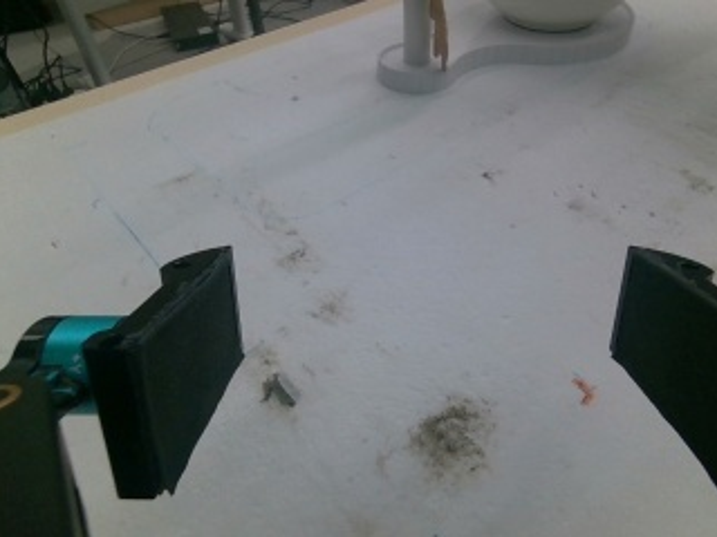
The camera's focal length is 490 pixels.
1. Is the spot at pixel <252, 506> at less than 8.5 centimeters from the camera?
No.
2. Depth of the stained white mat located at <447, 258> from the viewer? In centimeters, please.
Roughly 22.7 centimeters.
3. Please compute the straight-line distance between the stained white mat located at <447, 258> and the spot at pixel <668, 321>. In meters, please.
0.144 meters
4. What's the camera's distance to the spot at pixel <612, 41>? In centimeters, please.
Approximately 37.7 centimeters.
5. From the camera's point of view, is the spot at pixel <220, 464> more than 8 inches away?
No.
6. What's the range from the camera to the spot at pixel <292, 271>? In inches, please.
Roughly 8.9 inches.
